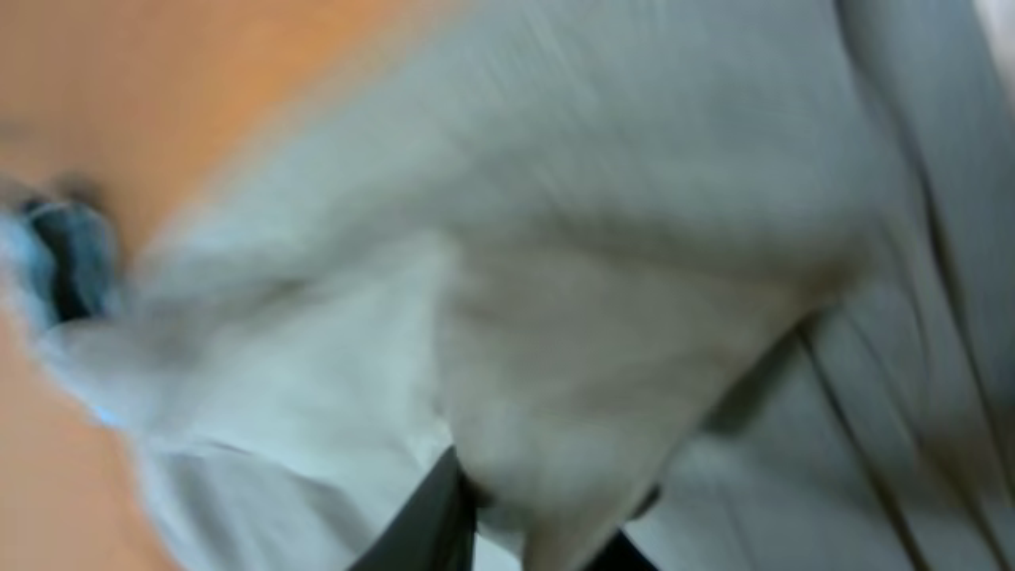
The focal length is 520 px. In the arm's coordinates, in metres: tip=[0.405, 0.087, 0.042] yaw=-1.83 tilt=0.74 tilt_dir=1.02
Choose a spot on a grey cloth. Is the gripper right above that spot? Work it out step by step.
Grey cloth: at (498, 272)
Going straight down, the gripper lands at: (623, 392)
Gap right in the picture ≈ -0.042 m
Gap up in the picture ≈ 0.024 m
Picture right, in the arm's axes = (cos(yaw), sin(yaw)) = (cos(-1.83), sin(-1.83)) = (-0.256, -0.967)
Picture up, in the arm's axes = (-sin(yaw), cos(yaw)) = (0.967, -0.256)
Move = gap right × picture right + gap up × picture up = -0.042 × (-0.256, -0.967) + 0.024 × (0.967, -0.256) = (0.034, 0.034) m
Goal = tip + move = (0.405, 0.087) + (0.034, 0.034) = (0.439, 0.121) m
Distance to move = √(0.034² + 0.034²) = 0.048 m
Lined up (within 0.02 m)? 0.048 ≥ 0.02, so no
